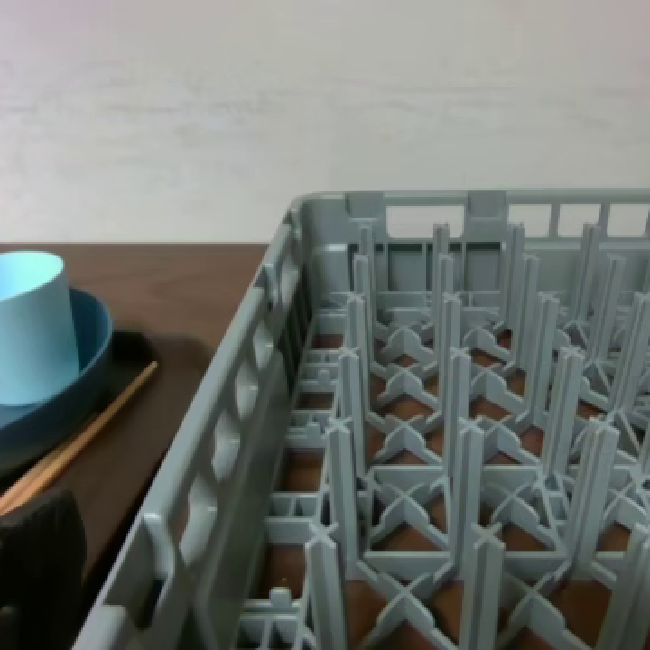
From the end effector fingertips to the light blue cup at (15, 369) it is 0.352 m.
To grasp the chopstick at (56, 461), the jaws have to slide left.
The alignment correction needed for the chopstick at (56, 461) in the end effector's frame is 0.193 m left and 0.138 m down.
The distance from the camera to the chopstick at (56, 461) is 0.331 m.
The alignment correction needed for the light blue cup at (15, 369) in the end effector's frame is 0.235 m left and 0.104 m down.
